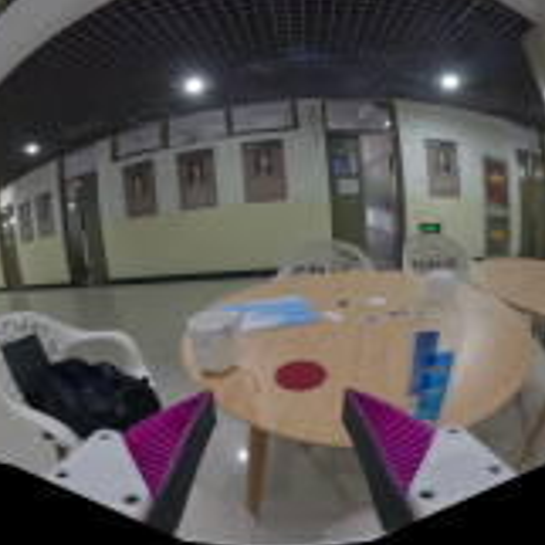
From the camera, how far is the point at 441,181 in m? Round it.
3.8 m
Who's farther from the camera here, the point at 221,76 or the point at 529,302?
The point at 221,76
Who is nearer to the camera, the table at pixel 323,380 or the point at 187,170?
The table at pixel 323,380
